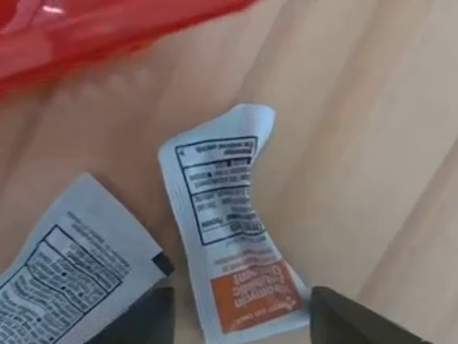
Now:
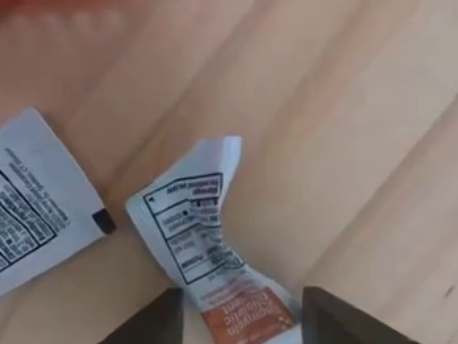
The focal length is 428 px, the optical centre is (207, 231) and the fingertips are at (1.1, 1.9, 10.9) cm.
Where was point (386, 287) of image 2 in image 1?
[453, 284]
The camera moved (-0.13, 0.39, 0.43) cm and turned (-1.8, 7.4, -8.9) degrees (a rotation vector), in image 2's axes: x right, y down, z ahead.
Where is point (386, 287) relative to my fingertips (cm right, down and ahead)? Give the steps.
Match in image 1: (453, 284)
Lens distortion: small, but the shift is too small to rely on once the turn is undone
Depth ≈ 12.1 cm
Right of the camera = (x - centre x) · depth / focal length = (386 - 207) · 12.1 / 428 = 5.1 cm
Down from the camera = (y - centre y) · depth / focal length = (287 - 231) · 12.1 / 428 = 1.6 cm
Offset = (right, down, depth) - fingertips = (5.1, 1.6, 12.1) - (1.1, 1.9, 10.9) = (4.0, -0.3, 1.2) cm
Is that point where the fingertips would close? maybe
